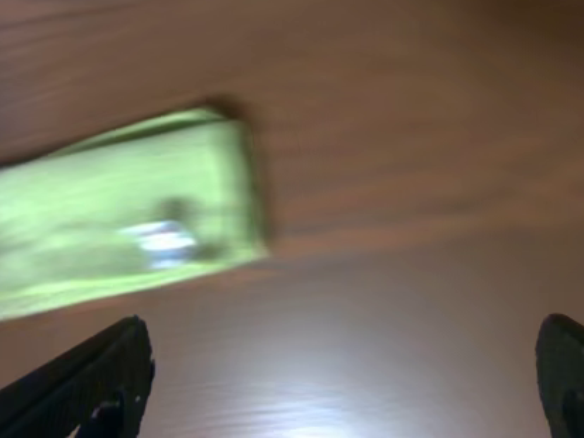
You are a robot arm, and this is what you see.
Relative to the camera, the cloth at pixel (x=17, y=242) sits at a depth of 33 centimeters.
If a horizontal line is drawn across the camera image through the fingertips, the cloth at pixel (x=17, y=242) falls above it.
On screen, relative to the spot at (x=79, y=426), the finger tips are higher.
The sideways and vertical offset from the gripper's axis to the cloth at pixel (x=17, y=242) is 23 centimeters to the left and 10 centimeters down.
